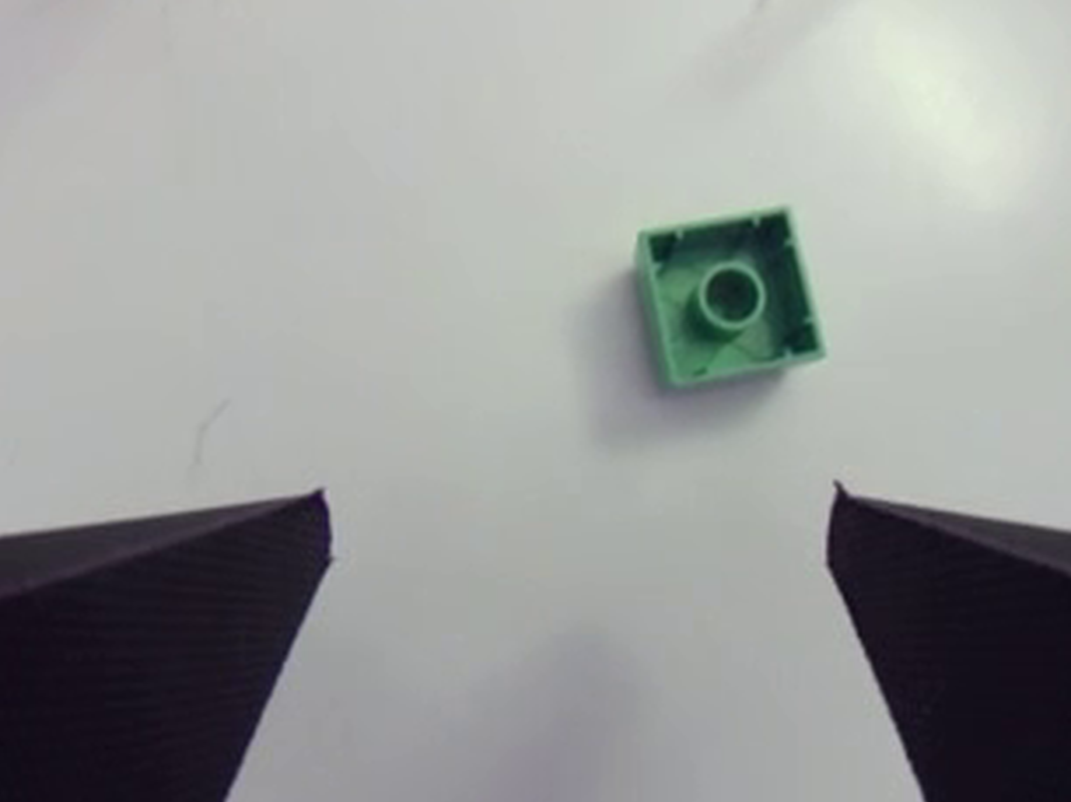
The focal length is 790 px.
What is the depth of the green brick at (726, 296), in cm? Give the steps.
Real size ~ 3.2 cm
Opposite edges: (712, 222), (742, 373)
Size in pixels = sqrt((742 - 712)**2 + (373 - 222)**2) = 154 px
Distance = focal length * real size / size in pixels = 790 * 3.2 / 154 = 16.4 cm
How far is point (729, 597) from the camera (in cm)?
16.3
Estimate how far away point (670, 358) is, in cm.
16.0
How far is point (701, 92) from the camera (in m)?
0.183
